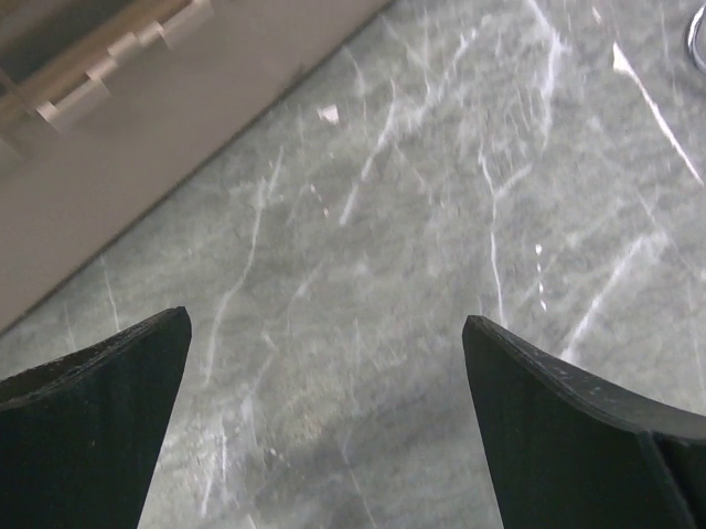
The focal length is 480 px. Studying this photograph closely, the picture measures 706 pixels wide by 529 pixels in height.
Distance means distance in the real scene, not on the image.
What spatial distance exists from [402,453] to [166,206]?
0.17 m

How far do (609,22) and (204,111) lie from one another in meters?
0.25

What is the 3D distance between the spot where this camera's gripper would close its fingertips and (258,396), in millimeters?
91

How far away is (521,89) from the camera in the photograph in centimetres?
27.9

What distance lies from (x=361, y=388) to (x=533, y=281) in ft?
0.33

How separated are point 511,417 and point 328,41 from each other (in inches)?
9.05

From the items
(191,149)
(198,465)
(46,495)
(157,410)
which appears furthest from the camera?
(191,149)

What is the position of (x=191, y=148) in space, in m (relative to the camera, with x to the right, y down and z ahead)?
(-0.079, -0.057, 0.232)

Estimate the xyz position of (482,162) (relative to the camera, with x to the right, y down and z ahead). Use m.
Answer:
(0.071, -0.056, 0.263)

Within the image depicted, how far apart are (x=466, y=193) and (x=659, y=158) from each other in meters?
0.11

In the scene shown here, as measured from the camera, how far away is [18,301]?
0.21m

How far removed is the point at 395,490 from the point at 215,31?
0.20 metres

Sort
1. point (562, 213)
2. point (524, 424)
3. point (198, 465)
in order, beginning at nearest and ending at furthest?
point (524, 424) < point (198, 465) < point (562, 213)

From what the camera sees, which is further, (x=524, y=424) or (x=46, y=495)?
(x=524, y=424)

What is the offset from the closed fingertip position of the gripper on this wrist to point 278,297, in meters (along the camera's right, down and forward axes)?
(-0.029, -0.002, 0.088)

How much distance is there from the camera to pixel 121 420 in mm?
105

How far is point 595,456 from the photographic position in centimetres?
7.2

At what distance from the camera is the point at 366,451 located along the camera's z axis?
0.699 ft

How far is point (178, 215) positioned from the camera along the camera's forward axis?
251mm

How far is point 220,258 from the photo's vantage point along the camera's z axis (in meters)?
0.24

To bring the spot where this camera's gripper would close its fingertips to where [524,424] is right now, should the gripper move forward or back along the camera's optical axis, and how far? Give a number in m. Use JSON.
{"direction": "back", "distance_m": 0.050}

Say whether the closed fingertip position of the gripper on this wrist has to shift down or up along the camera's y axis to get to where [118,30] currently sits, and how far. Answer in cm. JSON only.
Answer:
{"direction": "up", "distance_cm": 9.3}

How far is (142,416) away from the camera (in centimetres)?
11.6

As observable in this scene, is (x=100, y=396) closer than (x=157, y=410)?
Yes

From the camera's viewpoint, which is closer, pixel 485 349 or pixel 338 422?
pixel 485 349

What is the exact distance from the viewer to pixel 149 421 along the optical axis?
0.393 feet

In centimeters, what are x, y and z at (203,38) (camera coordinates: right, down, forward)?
(-5.7, -8.7, 18.1)
